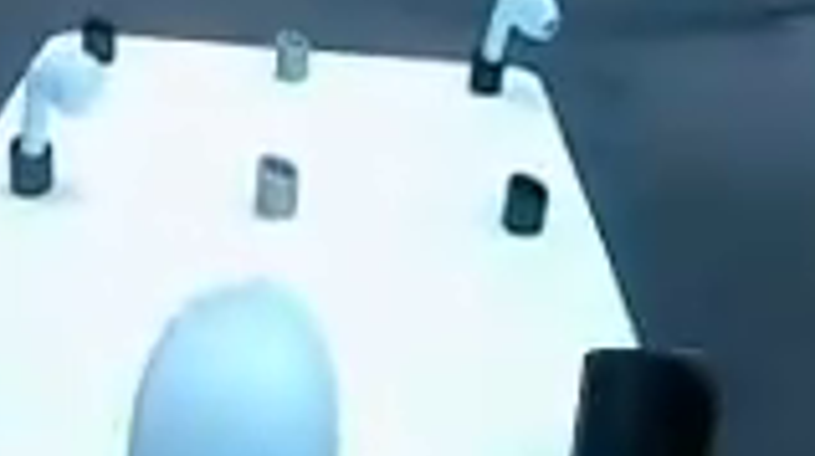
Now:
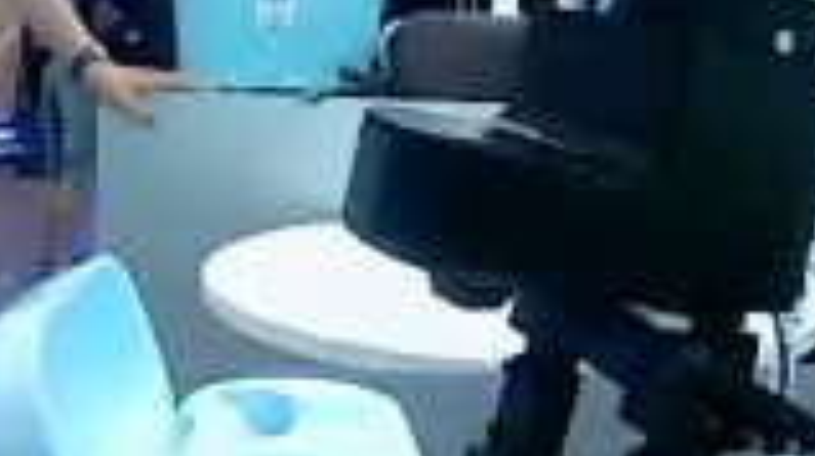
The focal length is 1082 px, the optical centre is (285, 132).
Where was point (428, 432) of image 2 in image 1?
out of view
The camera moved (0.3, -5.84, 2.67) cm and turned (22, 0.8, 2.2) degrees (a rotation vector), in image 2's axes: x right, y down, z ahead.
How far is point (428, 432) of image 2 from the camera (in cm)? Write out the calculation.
Same point in image 1: out of view, so can't triangulate
Depth by eye ~ 54.5 cm
